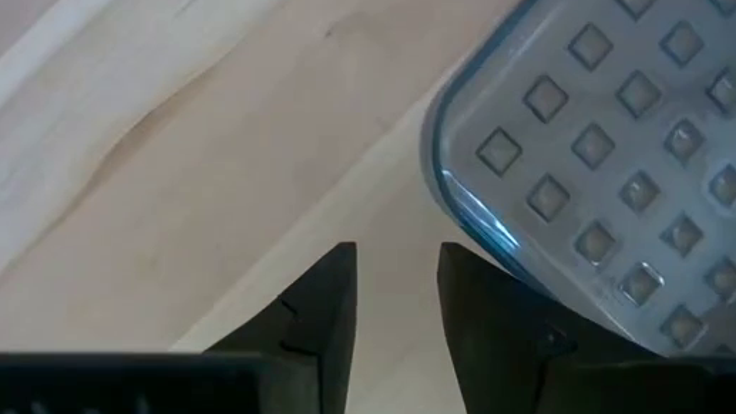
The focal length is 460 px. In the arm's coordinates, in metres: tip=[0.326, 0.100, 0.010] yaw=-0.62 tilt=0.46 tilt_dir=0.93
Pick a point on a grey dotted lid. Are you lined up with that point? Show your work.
Grey dotted lid: at (614, 142)
Spot straight below the gripper: (390, 267)
Offset right in the picture ~ 0.062 m
Offset up in the picture ~ 0.035 m
Picture right, in the arm's axes = (cos(yaw), sin(yaw)) = (cos(-0.62), sin(-0.62)) = (0.814, -0.581)
Picture up, in the arm's axes = (-sin(yaw), cos(yaw)) = (0.581, 0.814)
Move = offset right * picture right + offset up * picture up = 0.062 * (0.814, -0.581) + 0.035 * (0.581, 0.814) = (0.071, -0.008) m
Goal = tip + move = (0.326, 0.100) + (0.071, -0.008) = (0.397, 0.092) m
Distance to move = sqrt(0.071**2 + (-0.008)**2) = 0.071 m
Lined up (within 0.02 m)? 0.071 >= 0.02, so no
